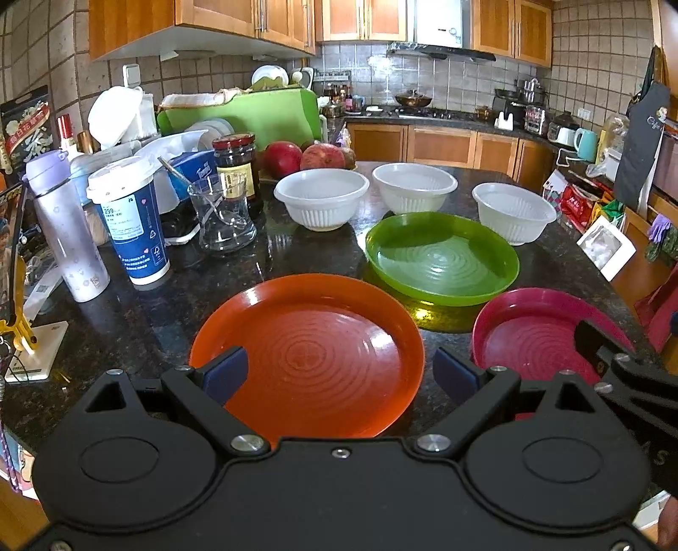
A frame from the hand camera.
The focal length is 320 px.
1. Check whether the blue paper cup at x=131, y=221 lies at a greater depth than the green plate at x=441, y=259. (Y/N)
N
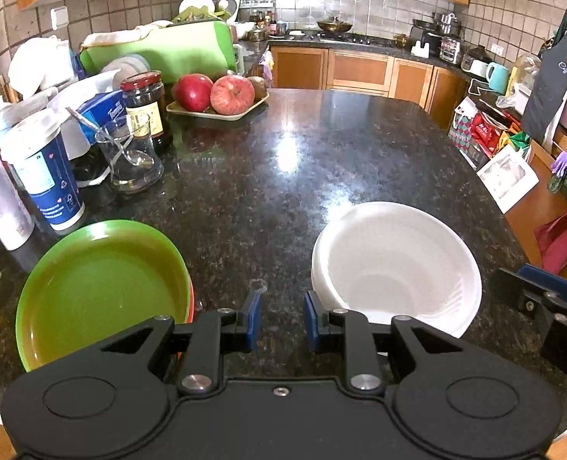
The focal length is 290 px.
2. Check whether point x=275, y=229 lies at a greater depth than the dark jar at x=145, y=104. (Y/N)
N
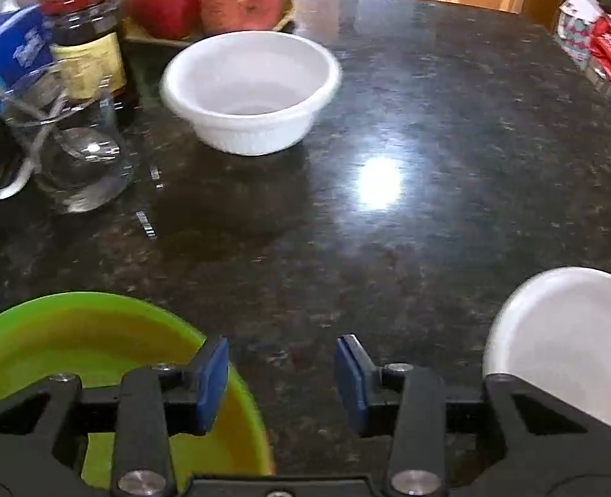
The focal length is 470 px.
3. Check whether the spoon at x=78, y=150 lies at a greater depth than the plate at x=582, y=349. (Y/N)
Y
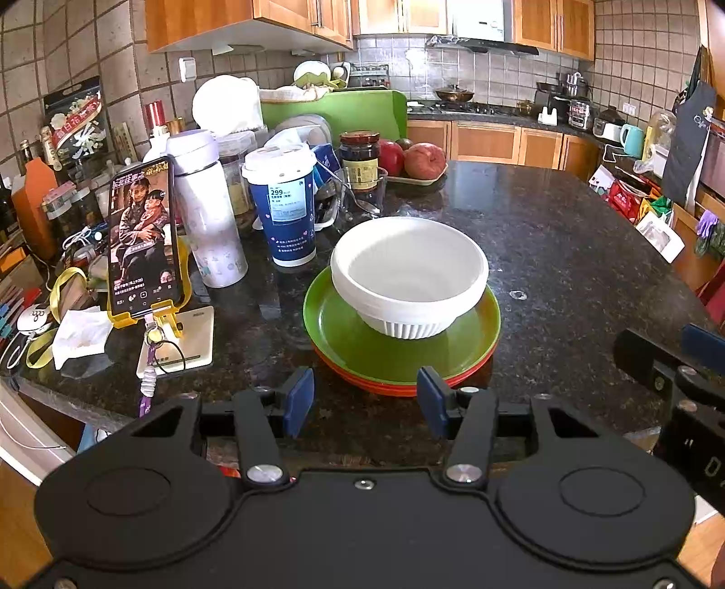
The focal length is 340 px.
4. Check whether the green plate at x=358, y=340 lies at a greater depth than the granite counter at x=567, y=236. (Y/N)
N
